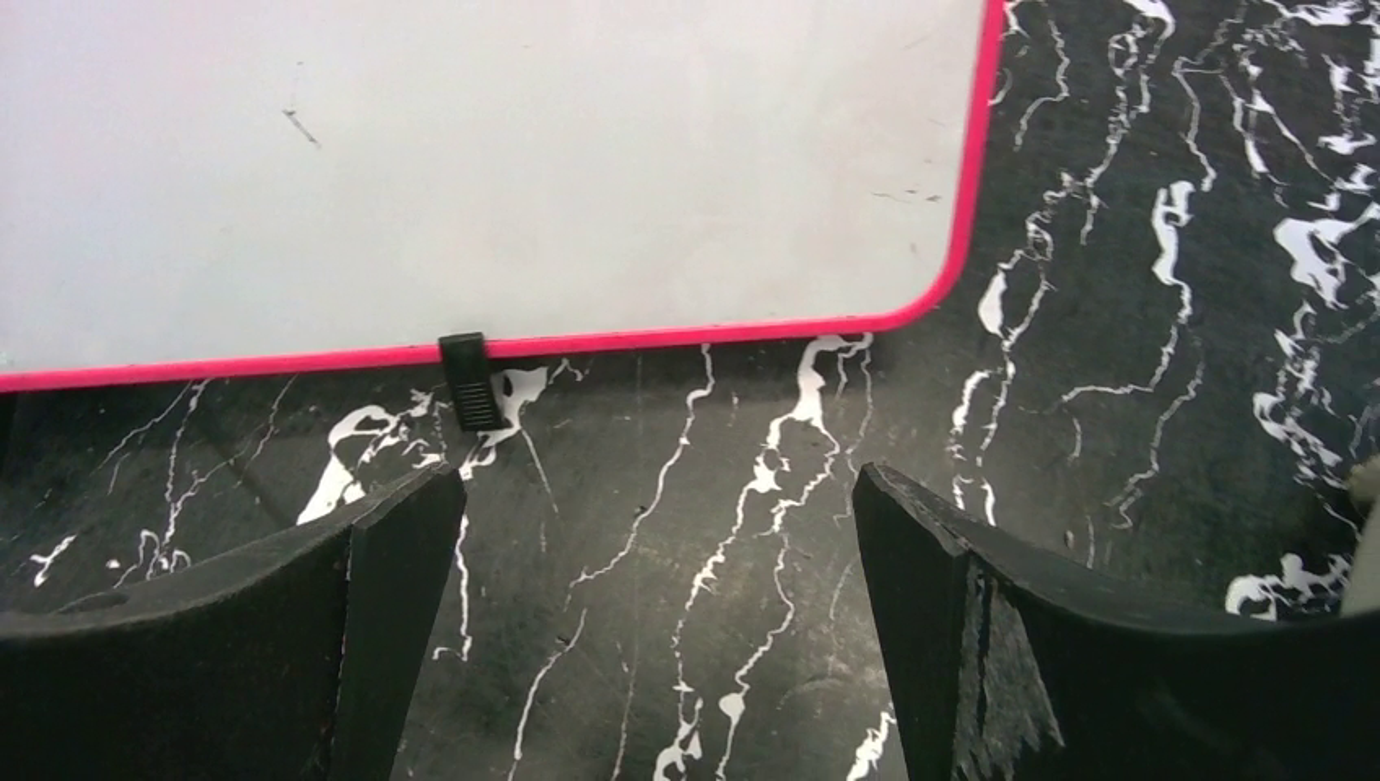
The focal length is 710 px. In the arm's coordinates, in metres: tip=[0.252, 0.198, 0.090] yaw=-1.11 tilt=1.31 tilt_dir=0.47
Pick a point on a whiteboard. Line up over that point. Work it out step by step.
Whiteboard: pixel (313, 178)
Where the gripper would land: (666, 560)
Gap right in the picture ≈ -0.090 m
Gap up in the picture ≈ 0.084 m
Picture right, in the arm's axes = (cos(yaw), sin(yaw)) = (cos(-1.11), sin(-1.11)) = (0.445, -0.896)
Picture up, in the arm's axes = (-sin(yaw), cos(yaw)) = (0.896, 0.445)
Move = gap right × picture right + gap up × picture up = -0.090 × (0.445, -0.896) + 0.084 × (0.896, 0.445) = (0.035, 0.118) m
Goal = tip + move = (0.252, 0.198) + (0.035, 0.118) = (0.287, 0.316) m
Distance to move = √(0.035² + 0.118²) = 0.123 m
Lined up to begin with (within 0.02 m)? 0.123 ≥ 0.02, so no
